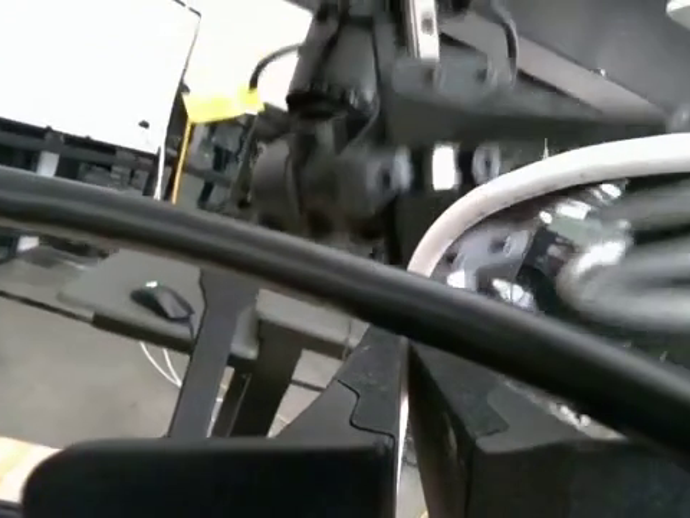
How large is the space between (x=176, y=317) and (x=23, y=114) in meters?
2.018

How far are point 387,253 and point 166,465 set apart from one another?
5.55 inches

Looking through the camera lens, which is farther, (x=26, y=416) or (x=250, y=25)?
(x=250, y=25)

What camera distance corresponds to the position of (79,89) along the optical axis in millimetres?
2377

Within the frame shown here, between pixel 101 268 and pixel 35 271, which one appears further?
pixel 35 271

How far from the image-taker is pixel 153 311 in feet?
2.746

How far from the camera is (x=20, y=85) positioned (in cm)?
216.8

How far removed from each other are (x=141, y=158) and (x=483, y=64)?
3.014 meters

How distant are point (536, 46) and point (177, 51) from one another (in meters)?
2.282

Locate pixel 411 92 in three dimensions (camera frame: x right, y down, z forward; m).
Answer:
(0.020, -0.050, 0.138)

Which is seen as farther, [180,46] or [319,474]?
[180,46]

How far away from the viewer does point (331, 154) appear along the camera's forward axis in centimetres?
18.4

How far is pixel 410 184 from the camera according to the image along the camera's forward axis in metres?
0.155

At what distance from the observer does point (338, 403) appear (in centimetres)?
6.6

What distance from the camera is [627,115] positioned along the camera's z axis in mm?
111

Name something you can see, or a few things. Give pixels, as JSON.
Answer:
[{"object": "white cable", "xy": [562, 171]}]

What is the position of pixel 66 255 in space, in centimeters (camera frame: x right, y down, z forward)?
(-185.8, -2.4, 314.7)

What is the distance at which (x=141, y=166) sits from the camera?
2.850m
